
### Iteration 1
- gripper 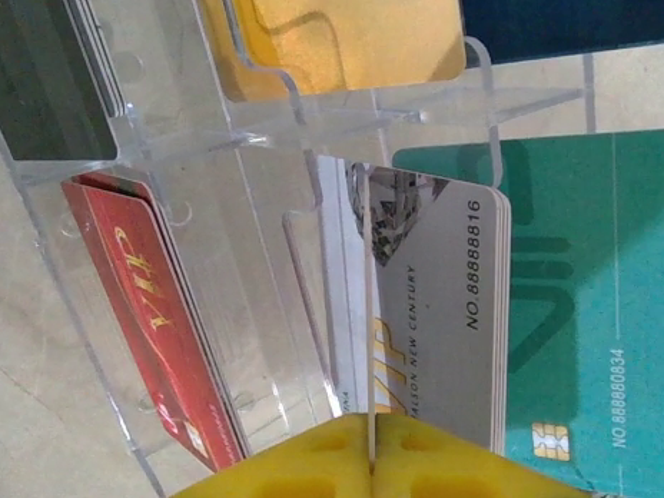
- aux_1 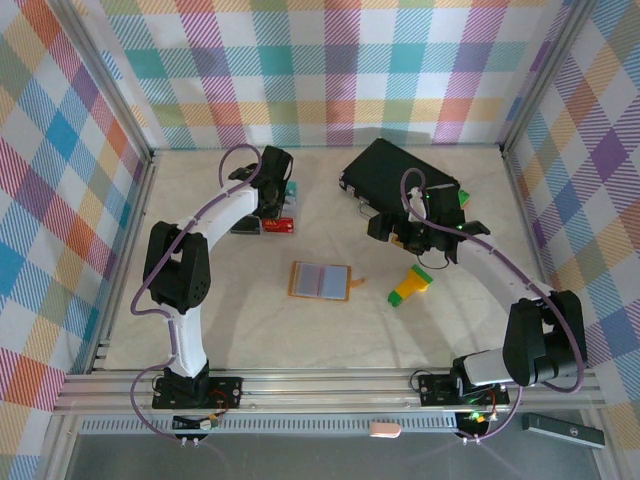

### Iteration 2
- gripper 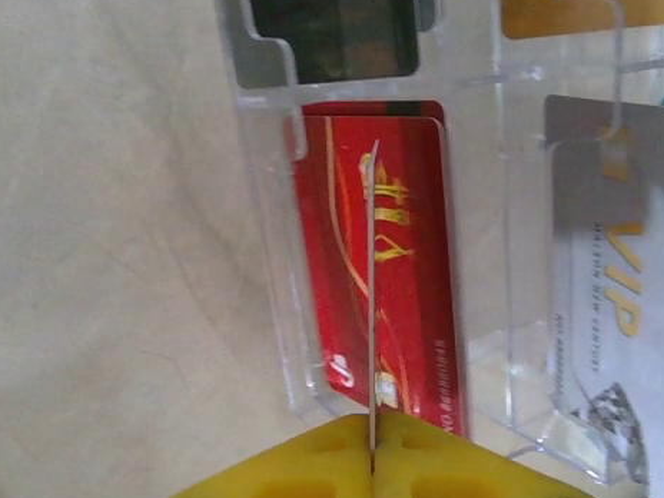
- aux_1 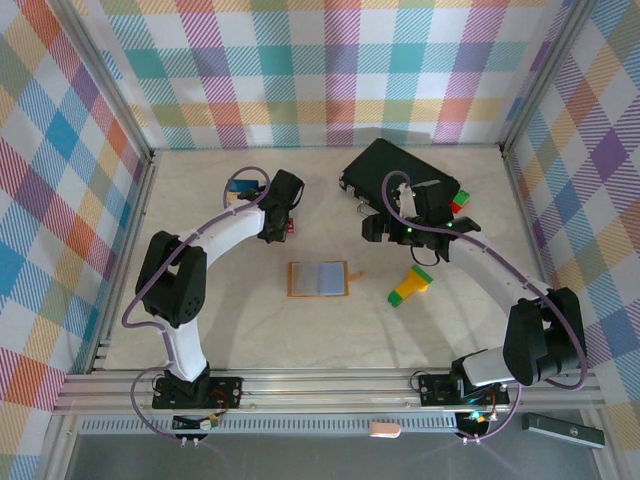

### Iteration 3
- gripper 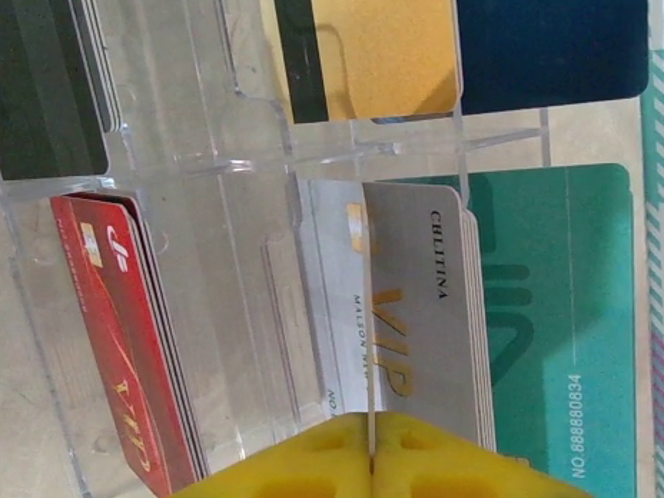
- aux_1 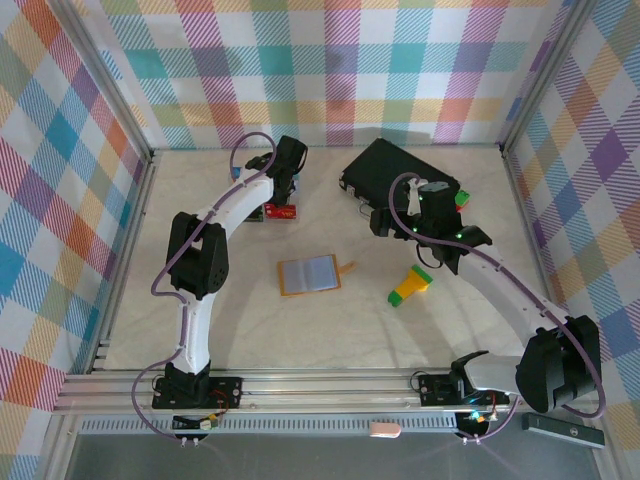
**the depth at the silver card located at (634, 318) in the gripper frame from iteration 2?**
Around 112 millimetres.

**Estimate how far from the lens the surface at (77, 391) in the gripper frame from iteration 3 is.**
About 170 millimetres.

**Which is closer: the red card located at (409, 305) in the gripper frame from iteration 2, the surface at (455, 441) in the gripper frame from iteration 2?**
The closer one is the surface at (455, 441) in the gripper frame from iteration 2.

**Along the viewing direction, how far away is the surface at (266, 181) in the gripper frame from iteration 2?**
158 millimetres, roughly.

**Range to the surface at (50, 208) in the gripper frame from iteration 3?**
158 millimetres from the camera.

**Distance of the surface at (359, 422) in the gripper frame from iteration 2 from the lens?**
The surface at (359, 422) in the gripper frame from iteration 2 sits about 86 millimetres away.

